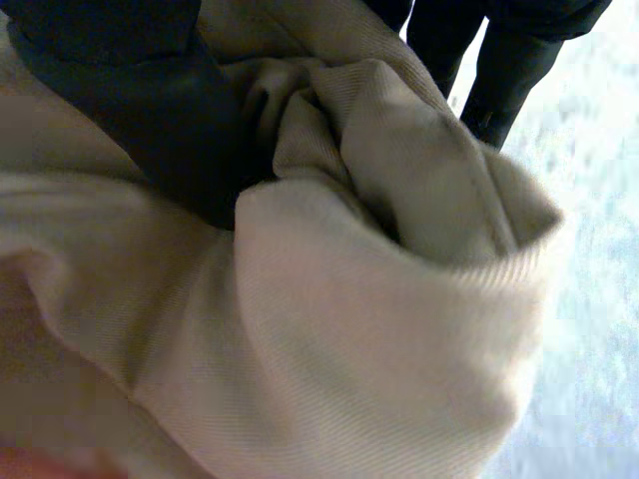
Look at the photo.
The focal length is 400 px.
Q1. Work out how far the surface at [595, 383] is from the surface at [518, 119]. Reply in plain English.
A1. The direct distance between the surface at [595, 383] and the surface at [518, 119] works out to 34.3 centimetres.

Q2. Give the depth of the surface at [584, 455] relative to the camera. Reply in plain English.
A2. Relative to the camera, the surface at [584, 455] sits at a depth of 46.4 centimetres.

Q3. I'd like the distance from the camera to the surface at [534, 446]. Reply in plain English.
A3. The depth of the surface at [534, 446] is 46.1 centimetres.

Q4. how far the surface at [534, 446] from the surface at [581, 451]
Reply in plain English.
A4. Between the surface at [534, 446] and the surface at [581, 451], the distance is 5.9 centimetres.

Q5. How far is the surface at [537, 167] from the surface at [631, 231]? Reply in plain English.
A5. The Euclidean distance from the surface at [537, 167] to the surface at [631, 231] measures 14.7 centimetres.

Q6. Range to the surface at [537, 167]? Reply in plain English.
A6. From where the picture was taken, the surface at [537, 167] is about 50.2 centimetres away.

